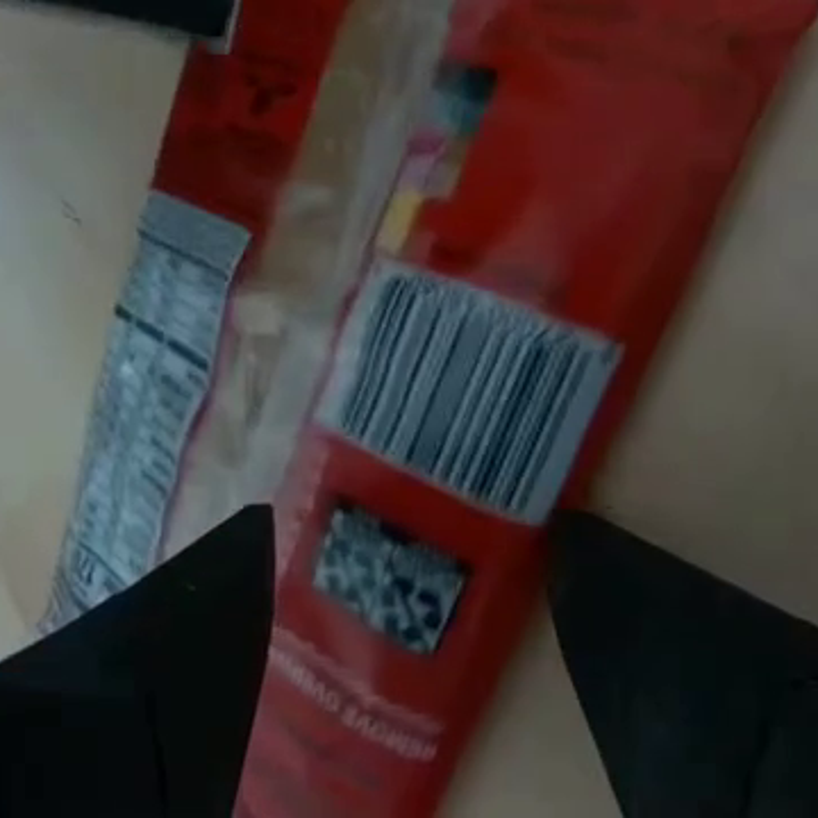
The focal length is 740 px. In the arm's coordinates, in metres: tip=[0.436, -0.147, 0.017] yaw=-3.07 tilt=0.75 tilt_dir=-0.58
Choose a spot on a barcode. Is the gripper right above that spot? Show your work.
Barcode: pixel (466, 389)
Where the gripper would land: (437, 543)
Gap right in the picture ~ 0.007 m
Gap up in the picture ~ 0.023 m
Picture right, in the arm's axes = (cos(yaw), sin(yaw)) = (cos(-3.07), sin(-3.07)) = (-0.997, -0.072)
Picture up, in the arm's axes = (-sin(yaw), cos(yaw)) = (0.072, -0.997)
Move = gap right * picture right + gap up * picture up = 0.007 * (-0.997, -0.072) + 0.023 * (0.072, -0.997) = (-0.005, -0.023) m
New position = tip + move = (0.436, -0.147) + (-0.005, -0.023) = (0.431, -0.170) m
Length of the move = sqrt((-0.005)**2 + (-0.023)**2) = 0.024 m
Lined up (within 0.02 m)? 0.024 >= 0.02, so no
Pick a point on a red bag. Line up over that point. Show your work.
Red bag: pixel (576, 146)
Where the gripper would land: (437, 543)
Gap right in the picture ~ 0.024 m
Gap up in the picture ~ 0.055 m
Picture right, in the arm's axes = (cos(yaw), sin(yaw)) = (cos(-3.07), sin(-3.07)) = (-0.997, -0.072)
Picture up, in the arm's axes = (-sin(yaw), cos(yaw)) = (0.072, -0.997)
Move = gap right * picture right + gap up * picture up = 0.024 * (-0.997, -0.072) + 0.055 * (0.072, -0.997) = (-0.020, -0.057) m
New position = tip + move = (0.436, -0.147) + (-0.020, -0.057) = (0.416, -0.204) m
Length of the move = sqrt((-0.020)**2 + (-0.057)**2) = 0.060 m
Lined up before the move (within 0.02 m)? 0.060 >= 0.02, so no
